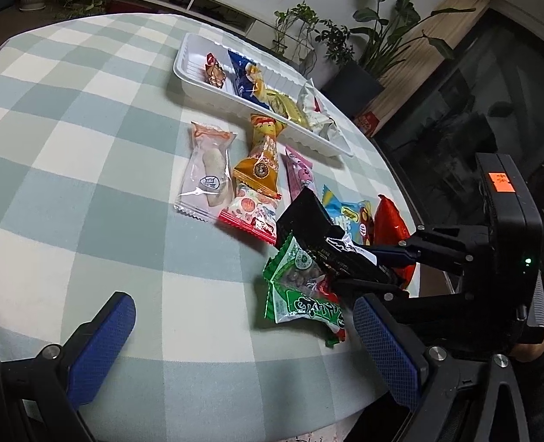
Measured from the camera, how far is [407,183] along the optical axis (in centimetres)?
256.2

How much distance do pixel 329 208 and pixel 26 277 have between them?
247mm

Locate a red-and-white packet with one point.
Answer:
[252,215]

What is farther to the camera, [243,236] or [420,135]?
[420,135]

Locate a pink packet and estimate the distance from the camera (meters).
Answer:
(299,170), 0.274 meters

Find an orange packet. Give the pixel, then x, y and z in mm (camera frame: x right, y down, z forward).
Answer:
(263, 155), at (-7, -59, 233)

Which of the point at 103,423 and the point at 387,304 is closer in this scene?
the point at 103,423

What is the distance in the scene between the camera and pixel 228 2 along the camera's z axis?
1.51 m

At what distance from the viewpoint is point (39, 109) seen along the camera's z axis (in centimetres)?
14.4

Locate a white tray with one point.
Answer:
[187, 69]

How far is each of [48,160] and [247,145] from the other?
0.646 feet

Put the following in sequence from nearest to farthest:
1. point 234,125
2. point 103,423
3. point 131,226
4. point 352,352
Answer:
point 103,423 → point 131,226 → point 352,352 → point 234,125

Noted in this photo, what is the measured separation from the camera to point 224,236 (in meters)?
0.19

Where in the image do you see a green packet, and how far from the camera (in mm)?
(295, 289), 180 mm

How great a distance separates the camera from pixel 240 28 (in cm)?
170.8

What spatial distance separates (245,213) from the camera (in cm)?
19.7

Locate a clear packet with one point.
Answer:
[207, 170]

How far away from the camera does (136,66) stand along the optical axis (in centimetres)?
25.4

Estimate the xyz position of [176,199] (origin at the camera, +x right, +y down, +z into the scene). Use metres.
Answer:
(-0.068, -0.016, 0.183)

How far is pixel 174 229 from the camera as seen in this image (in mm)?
168

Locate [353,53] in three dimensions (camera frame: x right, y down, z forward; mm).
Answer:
(746, -1441, 1913)

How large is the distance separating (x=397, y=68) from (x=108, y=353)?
116.30 inches

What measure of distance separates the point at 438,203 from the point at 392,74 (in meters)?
1.46
